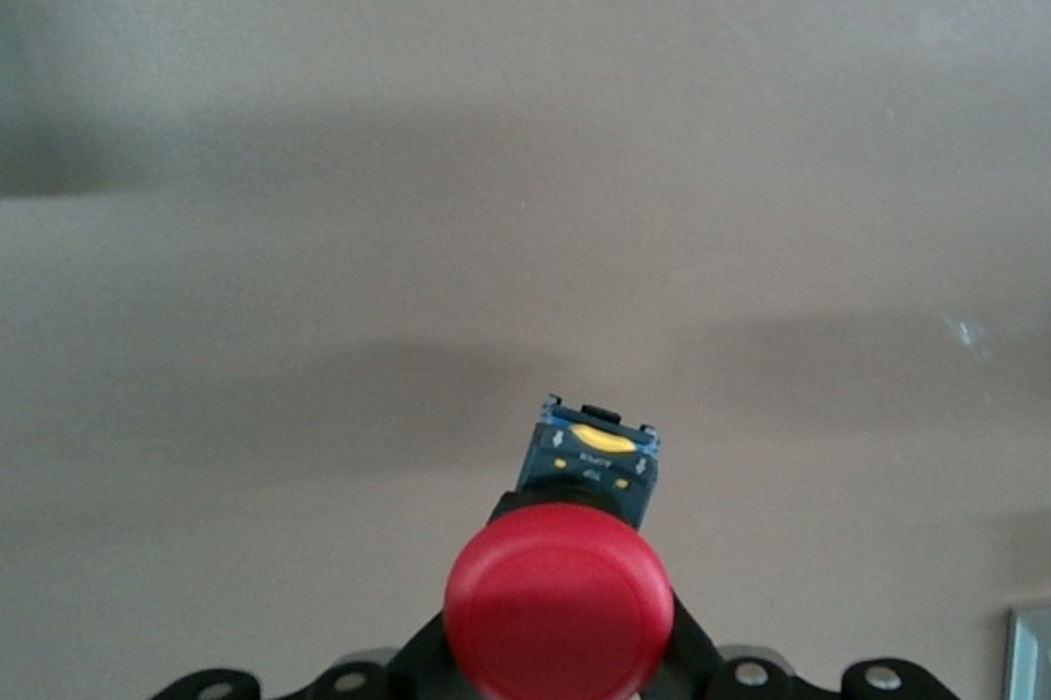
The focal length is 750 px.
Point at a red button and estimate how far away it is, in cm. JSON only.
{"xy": [557, 605], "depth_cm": 12.7}
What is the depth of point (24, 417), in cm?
26.4
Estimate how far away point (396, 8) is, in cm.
22.6
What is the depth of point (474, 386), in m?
0.27
